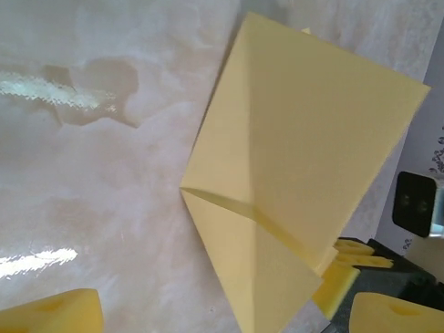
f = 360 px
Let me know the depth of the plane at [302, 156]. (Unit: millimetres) About 169 millimetres.
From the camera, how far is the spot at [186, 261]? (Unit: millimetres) About 213 millimetres.
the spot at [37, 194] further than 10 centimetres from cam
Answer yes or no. Yes.
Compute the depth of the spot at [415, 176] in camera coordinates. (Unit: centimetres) About 22.8 centimetres.
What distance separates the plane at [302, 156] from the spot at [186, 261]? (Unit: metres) About 0.096 metres.
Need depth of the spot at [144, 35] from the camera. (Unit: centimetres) About 14.8 centimetres.
